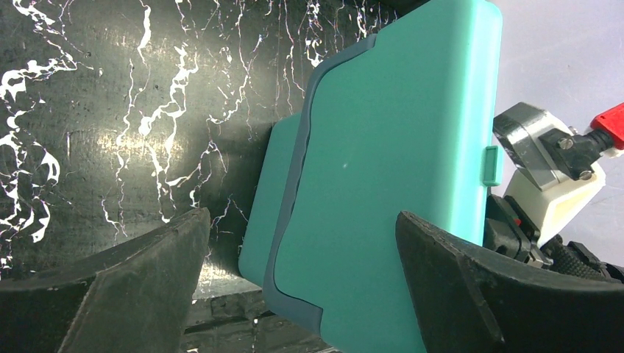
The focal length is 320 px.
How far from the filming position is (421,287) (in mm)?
119

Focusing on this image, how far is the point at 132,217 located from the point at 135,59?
161 millimetres

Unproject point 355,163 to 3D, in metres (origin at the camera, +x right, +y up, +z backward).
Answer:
(0.030, 0.010, -0.195)

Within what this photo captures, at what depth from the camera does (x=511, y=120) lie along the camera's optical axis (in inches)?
7.00

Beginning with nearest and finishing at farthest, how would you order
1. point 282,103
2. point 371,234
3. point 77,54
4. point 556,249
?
point 371,234 → point 556,249 → point 77,54 → point 282,103

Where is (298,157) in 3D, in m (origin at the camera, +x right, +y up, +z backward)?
(-0.006, 0.017, -0.249)

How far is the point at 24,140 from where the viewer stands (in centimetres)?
27.1

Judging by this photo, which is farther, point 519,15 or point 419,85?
point 519,15

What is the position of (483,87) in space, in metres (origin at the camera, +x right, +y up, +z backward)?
(0.088, 0.046, -0.156)

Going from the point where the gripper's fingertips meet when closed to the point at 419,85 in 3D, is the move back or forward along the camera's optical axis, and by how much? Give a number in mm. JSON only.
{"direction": "forward", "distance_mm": 23}

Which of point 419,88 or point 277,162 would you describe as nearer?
point 419,88

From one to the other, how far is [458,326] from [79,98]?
349 millimetres

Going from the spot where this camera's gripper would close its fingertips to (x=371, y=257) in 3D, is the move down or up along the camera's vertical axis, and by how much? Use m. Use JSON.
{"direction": "down", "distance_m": 0.023}

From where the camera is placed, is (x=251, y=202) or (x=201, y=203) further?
(x=251, y=202)

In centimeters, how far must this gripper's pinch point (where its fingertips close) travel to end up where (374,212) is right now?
4.6

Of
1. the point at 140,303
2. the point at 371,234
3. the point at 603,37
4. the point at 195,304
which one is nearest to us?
the point at 140,303

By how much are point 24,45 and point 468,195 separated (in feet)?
1.206

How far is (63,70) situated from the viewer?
29.0cm

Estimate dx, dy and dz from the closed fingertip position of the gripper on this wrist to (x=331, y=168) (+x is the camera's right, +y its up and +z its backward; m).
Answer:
(0.019, 0.025, -0.064)

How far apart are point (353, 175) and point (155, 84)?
256 mm

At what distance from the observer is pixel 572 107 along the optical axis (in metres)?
0.673

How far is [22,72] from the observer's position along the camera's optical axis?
0.273 metres

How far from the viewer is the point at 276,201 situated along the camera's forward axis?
335mm

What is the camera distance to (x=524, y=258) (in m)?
0.160

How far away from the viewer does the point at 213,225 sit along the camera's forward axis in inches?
14.50

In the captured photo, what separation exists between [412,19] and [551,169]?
114 mm

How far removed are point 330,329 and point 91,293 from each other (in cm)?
13.5
